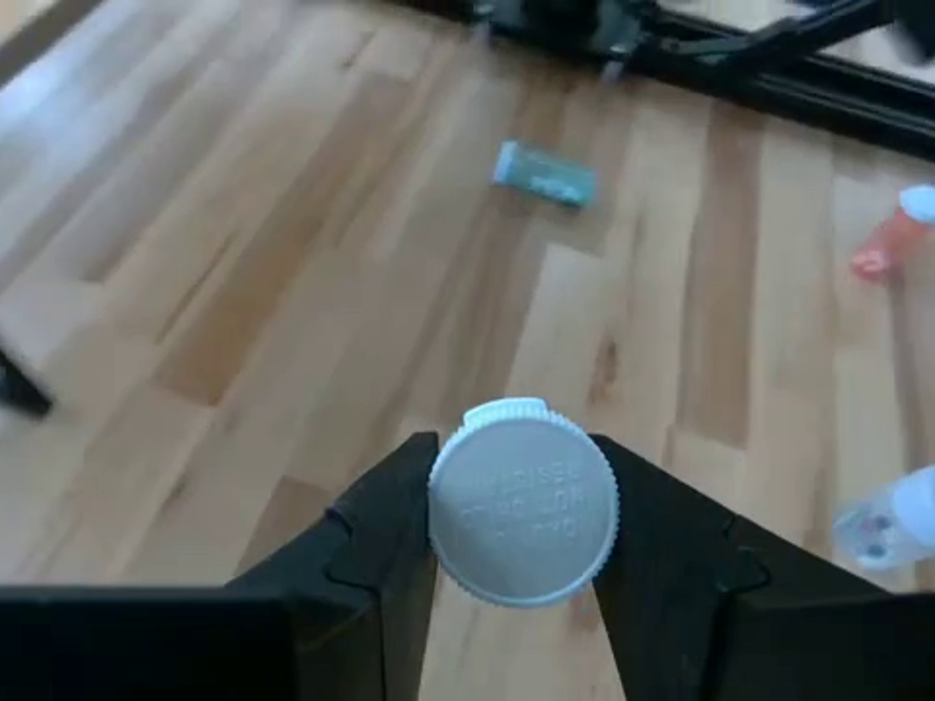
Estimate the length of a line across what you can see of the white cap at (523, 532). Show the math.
Actual size ~ 2.8 cm
Edges: (523, 400), (523, 606)
Size in the image = 606 - 400 = 206 px
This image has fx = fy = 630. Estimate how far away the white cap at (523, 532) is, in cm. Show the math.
Depth = focal length * actual size / size in the image = 630 * 2.8 / 206 = 8.6 cm
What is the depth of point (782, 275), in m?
0.42
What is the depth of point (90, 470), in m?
0.30
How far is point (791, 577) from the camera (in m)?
0.06
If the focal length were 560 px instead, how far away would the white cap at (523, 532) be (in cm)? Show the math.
Depth = focal length * actual size / size in the image = 560 * 2.8 / 206 = 7.6 cm
